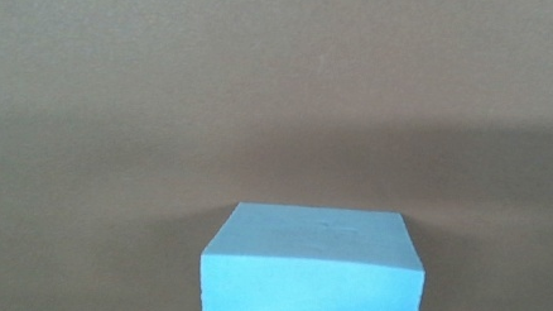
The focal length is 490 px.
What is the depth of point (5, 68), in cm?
17.2
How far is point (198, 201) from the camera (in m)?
0.185
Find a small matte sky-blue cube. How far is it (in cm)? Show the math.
Location: (299, 281)
Edges: (201, 279), (423, 279)
Apparent size = 423 − 201 = 222 px
Real size ≈ 6.0 cm
Depth = focal length × real size ÷ apparent size = 490 × 6.0 ÷ 222 = 13.2 cm
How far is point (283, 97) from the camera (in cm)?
17.7
